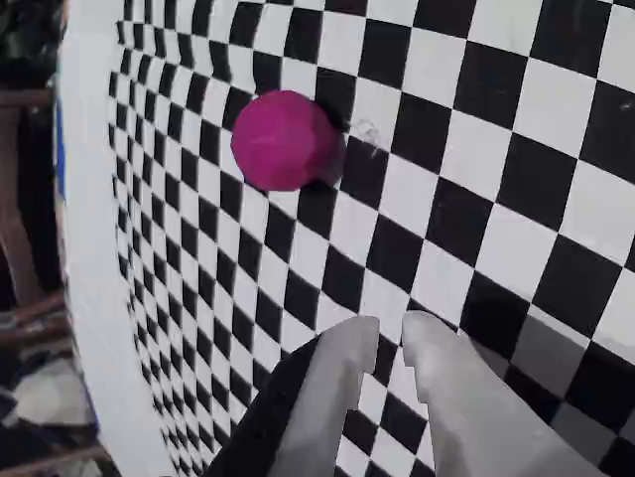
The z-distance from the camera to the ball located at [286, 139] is 0.16 m.
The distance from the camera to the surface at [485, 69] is 0.14 m.
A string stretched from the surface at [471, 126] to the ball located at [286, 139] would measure 0.06 m.
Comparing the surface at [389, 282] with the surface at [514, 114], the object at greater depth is the surface at [389, 282].
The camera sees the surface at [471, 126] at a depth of 0.14 m.
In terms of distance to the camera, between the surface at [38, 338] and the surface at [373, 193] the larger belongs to the surface at [38, 338].
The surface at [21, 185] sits 0.72 m from the camera.
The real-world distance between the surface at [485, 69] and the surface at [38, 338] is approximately 1.54 m.
